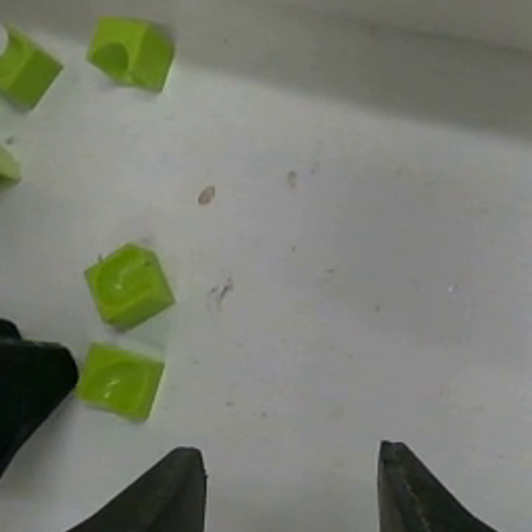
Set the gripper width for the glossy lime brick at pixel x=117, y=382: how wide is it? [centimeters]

2

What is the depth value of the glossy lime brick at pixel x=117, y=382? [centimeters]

22

